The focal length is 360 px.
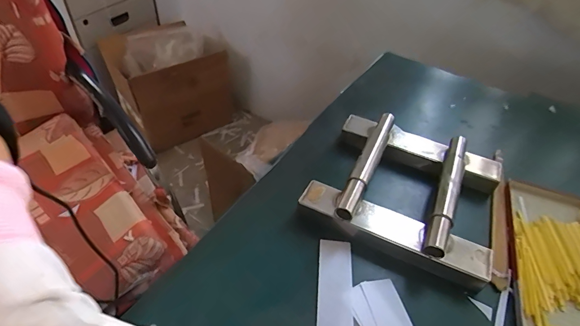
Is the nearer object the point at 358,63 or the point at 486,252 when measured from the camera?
the point at 486,252

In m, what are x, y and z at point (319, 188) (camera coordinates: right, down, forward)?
(0.033, 0.029, 0.393)

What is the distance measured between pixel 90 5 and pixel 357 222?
1.520 metres

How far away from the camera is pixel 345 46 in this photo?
1.514 metres

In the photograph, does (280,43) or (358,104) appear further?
(280,43)

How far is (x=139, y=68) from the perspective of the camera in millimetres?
1343

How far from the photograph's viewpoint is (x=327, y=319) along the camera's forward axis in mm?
318

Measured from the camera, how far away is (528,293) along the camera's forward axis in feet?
1.129

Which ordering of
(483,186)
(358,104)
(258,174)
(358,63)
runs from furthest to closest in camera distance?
1. (358,63)
2. (258,174)
3. (358,104)
4. (483,186)

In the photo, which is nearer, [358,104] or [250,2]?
[358,104]

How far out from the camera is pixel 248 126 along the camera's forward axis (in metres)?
1.643

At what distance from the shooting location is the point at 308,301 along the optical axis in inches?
12.91

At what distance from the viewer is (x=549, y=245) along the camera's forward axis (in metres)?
0.375

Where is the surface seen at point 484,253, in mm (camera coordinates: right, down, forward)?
(192, 90, 350)

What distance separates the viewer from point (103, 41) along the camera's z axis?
1423 mm

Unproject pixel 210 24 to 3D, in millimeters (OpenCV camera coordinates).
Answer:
(-349, -604, 1555)

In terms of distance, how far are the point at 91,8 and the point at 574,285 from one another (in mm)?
1676

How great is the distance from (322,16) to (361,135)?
1.192 metres

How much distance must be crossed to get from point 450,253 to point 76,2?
1608mm

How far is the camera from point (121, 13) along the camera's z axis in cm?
147.9

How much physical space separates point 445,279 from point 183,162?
1.255m

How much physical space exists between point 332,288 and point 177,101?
116.2 cm

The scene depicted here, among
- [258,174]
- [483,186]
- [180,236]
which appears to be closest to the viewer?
[483,186]
